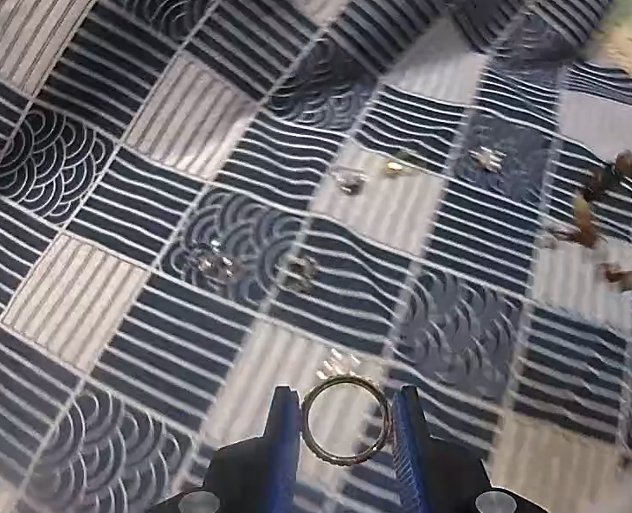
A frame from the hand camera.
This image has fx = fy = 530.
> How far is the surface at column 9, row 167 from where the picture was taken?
Close to 31 centimetres.
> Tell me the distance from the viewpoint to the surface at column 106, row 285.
30 centimetres, roughly.
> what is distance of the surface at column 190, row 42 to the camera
33 centimetres from the camera.
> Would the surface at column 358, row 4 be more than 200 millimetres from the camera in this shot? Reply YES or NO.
YES
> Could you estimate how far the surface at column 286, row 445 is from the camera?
Roughly 10 centimetres from the viewpoint.
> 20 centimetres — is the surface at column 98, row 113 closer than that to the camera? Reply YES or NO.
NO
